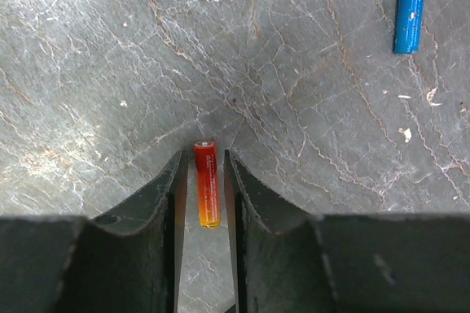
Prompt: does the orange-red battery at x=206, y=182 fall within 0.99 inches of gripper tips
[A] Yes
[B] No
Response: [A]

